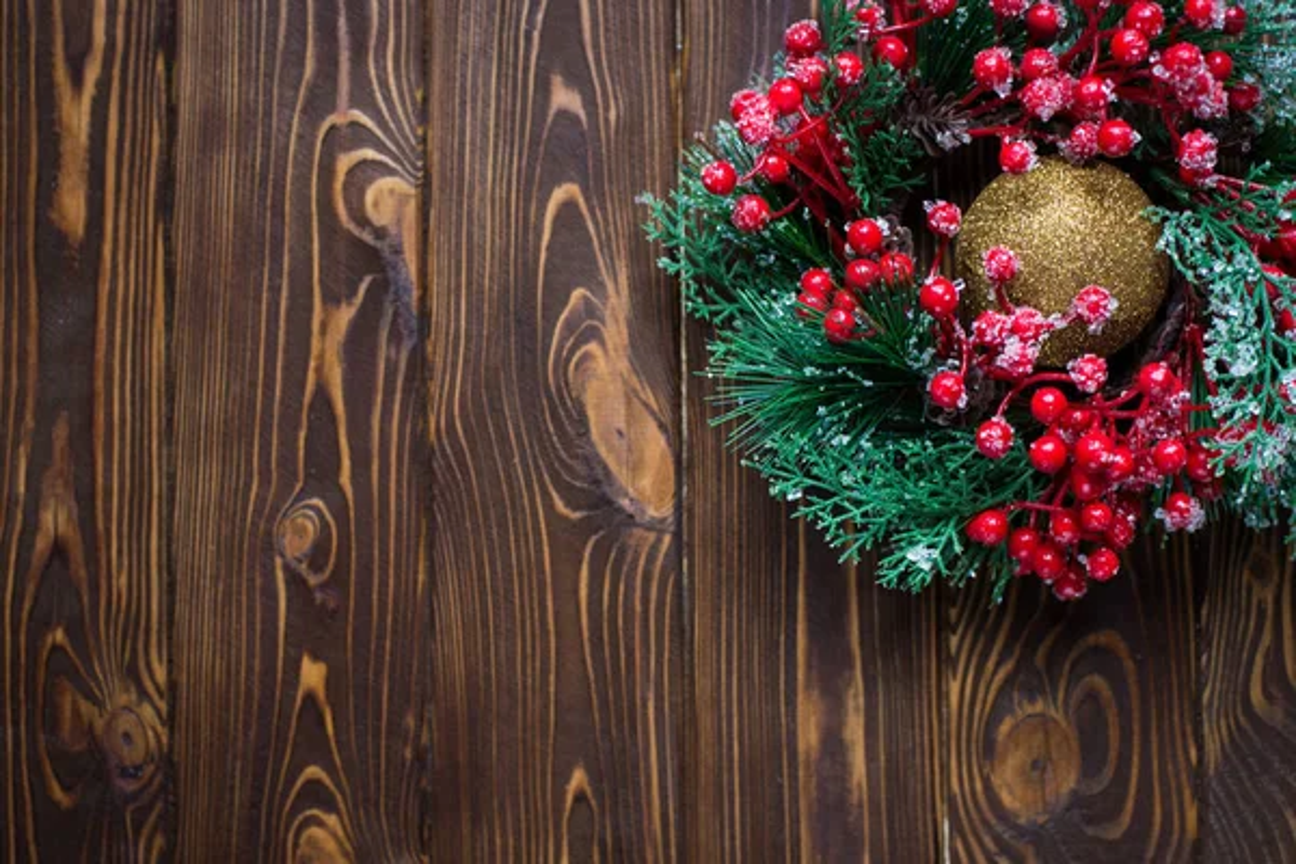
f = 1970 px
How wide does the hand have to open to take the cluster of red berries at (1098,476)? A rough figure will do.

0.10 m

More than 0.037 m wide: is that true of the golden ornament ball at (1068,251)? Yes or no?

Yes

Tell me the distance from the camera to the golden ornament ball at (1068,251). A rough figure will do.

0.73 m

Say how far the cluster of red berries at (1098,476) is from the golden ornament ball at (1068,251). A rough figure will do.

0.08 m

